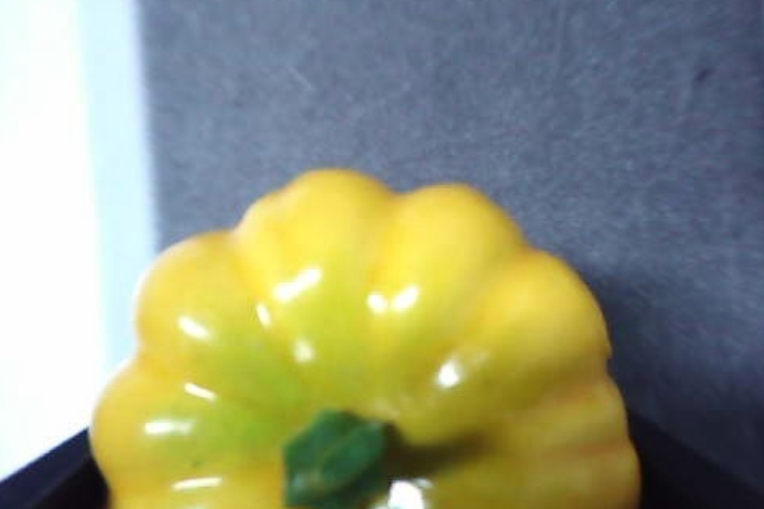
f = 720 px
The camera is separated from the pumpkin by 0.091 m.
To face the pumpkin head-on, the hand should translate 0.001 m to the left and 0.022 m up.
